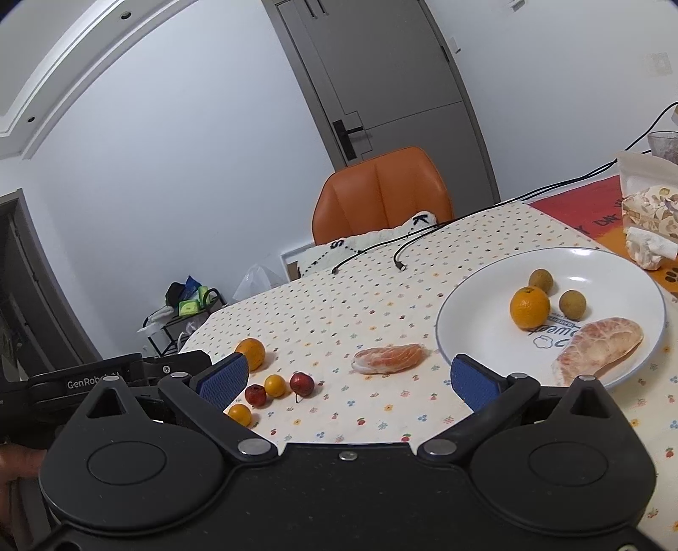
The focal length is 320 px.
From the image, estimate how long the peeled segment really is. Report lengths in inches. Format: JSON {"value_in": 2.9}
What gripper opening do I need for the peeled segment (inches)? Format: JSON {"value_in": 1.0}
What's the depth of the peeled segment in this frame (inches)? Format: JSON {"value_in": 11.3}
